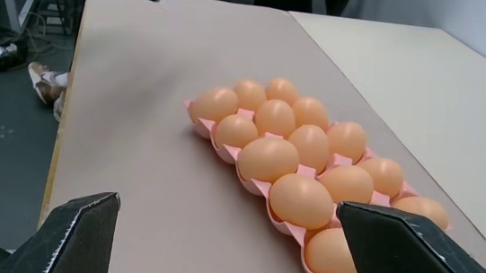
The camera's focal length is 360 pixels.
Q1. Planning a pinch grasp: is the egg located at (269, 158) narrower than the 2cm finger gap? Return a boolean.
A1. false

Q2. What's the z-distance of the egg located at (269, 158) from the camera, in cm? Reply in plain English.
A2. It's about 27.4cm away.

